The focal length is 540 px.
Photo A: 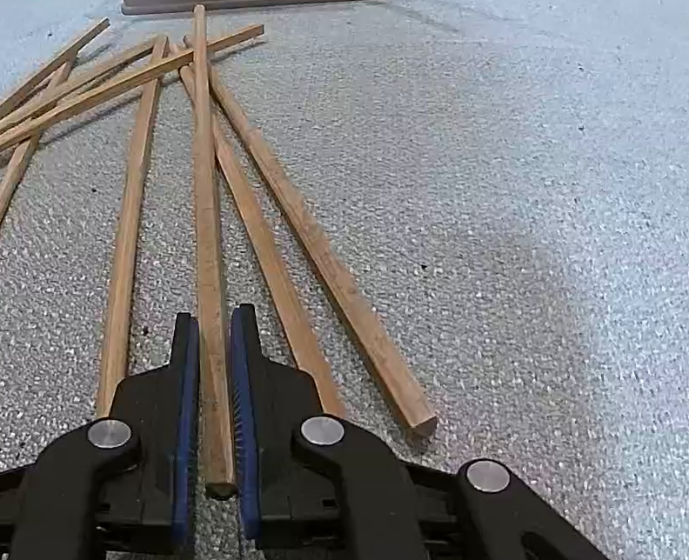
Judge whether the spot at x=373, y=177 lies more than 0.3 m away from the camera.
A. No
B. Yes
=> A
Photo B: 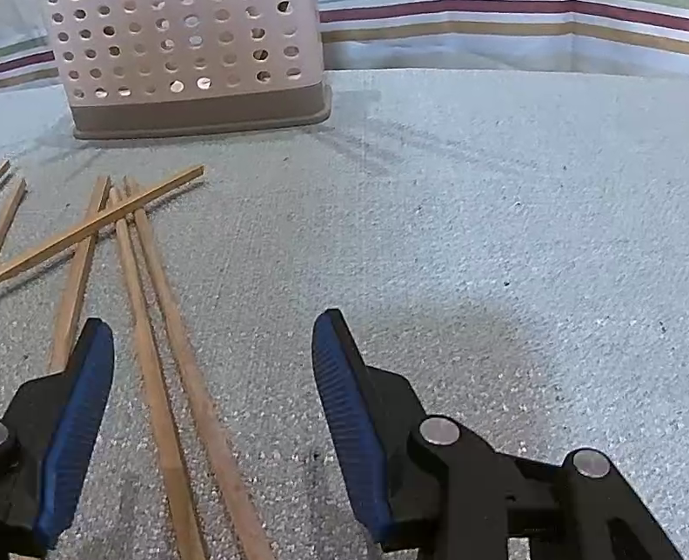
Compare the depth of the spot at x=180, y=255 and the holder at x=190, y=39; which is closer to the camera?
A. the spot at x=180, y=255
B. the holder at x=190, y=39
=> A
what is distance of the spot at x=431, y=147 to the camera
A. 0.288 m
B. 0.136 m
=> A
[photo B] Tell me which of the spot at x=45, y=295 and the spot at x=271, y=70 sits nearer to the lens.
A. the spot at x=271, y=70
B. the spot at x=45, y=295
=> B
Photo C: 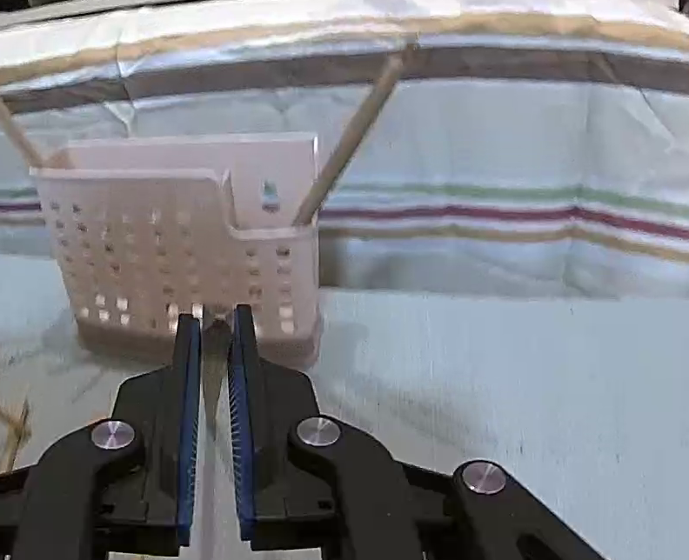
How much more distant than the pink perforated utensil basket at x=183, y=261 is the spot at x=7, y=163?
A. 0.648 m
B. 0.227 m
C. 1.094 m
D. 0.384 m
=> B
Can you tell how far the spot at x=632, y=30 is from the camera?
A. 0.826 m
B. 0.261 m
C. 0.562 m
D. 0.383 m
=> D
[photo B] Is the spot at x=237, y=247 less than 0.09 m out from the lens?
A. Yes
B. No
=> B
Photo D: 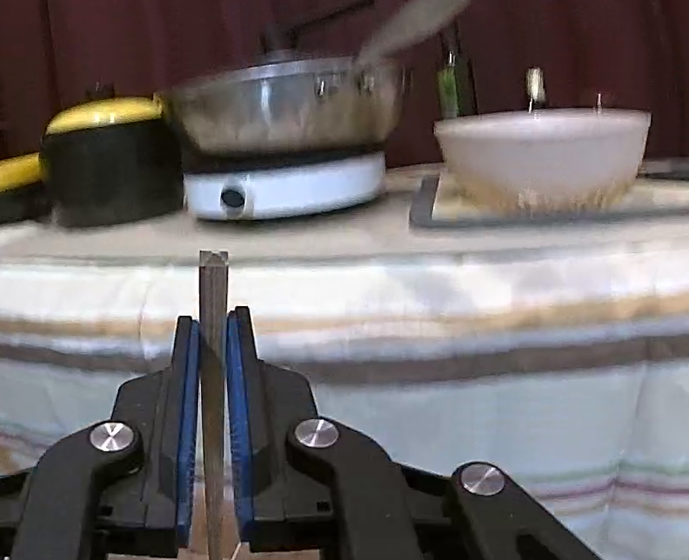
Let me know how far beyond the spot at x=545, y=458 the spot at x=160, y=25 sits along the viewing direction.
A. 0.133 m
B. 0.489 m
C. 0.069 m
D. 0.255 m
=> B
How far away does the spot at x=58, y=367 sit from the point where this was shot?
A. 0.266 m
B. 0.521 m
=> B
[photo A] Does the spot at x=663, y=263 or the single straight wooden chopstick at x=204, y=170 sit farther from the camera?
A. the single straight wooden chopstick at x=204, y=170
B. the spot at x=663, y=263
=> A
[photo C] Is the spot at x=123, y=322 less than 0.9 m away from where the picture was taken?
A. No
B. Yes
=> B
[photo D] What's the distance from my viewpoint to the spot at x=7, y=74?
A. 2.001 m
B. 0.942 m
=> B
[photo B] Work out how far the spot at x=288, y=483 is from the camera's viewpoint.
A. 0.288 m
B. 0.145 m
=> B
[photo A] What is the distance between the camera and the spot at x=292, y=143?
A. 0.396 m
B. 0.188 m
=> B
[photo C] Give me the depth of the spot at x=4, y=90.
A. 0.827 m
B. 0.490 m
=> B
